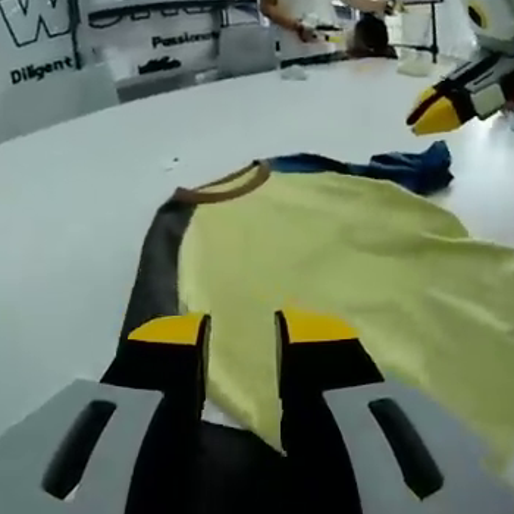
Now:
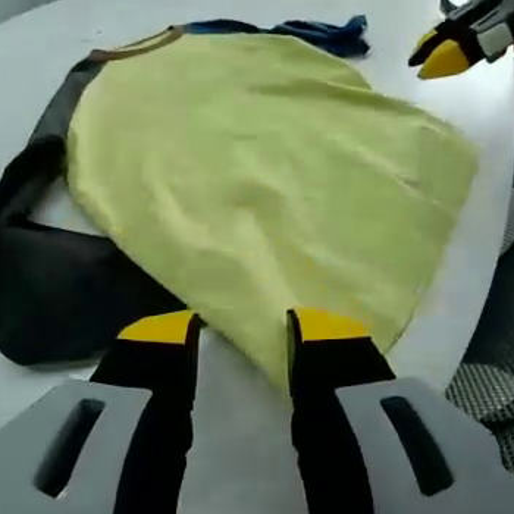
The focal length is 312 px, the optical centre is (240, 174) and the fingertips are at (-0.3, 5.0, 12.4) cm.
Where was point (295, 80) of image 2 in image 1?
[399, 234]
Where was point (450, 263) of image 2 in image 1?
out of view
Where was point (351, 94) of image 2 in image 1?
[452, 245]
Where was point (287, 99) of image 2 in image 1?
[396, 260]
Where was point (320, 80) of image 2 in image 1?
[424, 233]
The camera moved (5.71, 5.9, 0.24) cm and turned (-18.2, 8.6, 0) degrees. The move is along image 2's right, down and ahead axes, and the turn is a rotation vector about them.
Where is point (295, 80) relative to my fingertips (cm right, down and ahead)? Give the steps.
Match in image 1: (399, 234)
Lens distortion: too large to triangulate
Estimated depth ≈ 29.5 cm
Right of the camera ≈ 5.4 cm
Down from the camera ≈ -9.3 cm
From the fingertips = (right, down, depth) − fingertips = (5.4, -9.3, 29.5) − (-0.3, 5.0, 12.4) = (5.7, -14.3, 17.1) cm
Would the fingertips close on that exact spot? no
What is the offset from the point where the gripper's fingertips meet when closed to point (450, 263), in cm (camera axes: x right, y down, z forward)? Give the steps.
Match in image 1: out of view, so can't triangulate
Estimated depth ≈ 15.6 cm
Right of the camera ≈ 13.0 cm
Down from the camera ≈ 5.5 cm
From the fingertips = (right, down, depth) − fingertips = (13.0, 5.5, 15.6) − (-0.3, 5.0, 12.4) = (13.3, 0.5, 3.2) cm
Would the fingertips close on that exact spot? no
